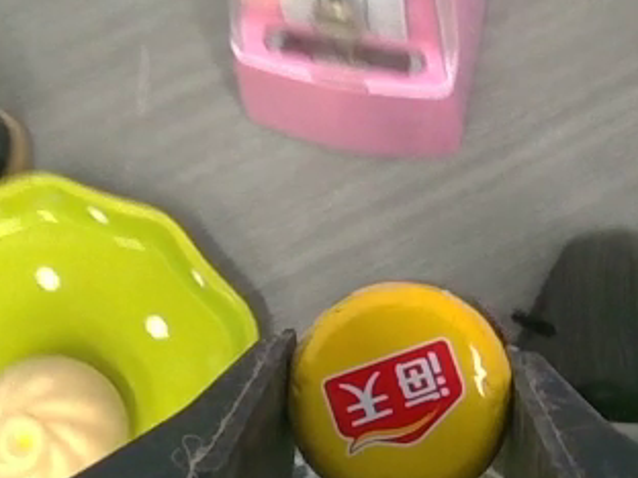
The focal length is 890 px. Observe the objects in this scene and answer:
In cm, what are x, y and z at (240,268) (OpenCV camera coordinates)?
(-3.2, 1.3, 37.6)

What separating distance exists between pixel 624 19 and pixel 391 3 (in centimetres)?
14.6

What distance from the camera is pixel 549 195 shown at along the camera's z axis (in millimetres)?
365

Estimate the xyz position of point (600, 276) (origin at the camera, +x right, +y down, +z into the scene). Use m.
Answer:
(0.104, 0.014, 0.318)

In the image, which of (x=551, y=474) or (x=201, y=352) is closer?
(x=551, y=474)

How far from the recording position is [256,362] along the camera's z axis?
13.1 centimetres

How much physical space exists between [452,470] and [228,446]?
0.040 meters

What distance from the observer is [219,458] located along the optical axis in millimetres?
93

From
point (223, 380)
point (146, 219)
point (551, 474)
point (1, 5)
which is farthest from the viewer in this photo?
point (1, 5)

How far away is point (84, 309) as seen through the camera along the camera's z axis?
37.2 centimetres

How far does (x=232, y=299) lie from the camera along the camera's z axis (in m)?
0.350

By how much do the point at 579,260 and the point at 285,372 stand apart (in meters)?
0.240

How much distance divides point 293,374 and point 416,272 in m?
0.240

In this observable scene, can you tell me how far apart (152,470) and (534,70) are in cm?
31.7

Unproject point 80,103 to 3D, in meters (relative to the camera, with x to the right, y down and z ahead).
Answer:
(-0.100, -0.058, 0.393)

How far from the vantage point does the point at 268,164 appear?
14.98 inches

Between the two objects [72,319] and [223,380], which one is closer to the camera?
[223,380]

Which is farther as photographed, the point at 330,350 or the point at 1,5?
the point at 1,5

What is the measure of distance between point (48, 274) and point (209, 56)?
0.114 m

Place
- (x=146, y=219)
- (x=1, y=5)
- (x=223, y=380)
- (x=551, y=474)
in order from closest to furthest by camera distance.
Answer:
(x=551, y=474) < (x=223, y=380) < (x=146, y=219) < (x=1, y=5)

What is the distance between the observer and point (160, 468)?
92 millimetres

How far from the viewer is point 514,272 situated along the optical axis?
1.190 ft

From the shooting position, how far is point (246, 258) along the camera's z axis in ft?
1.235
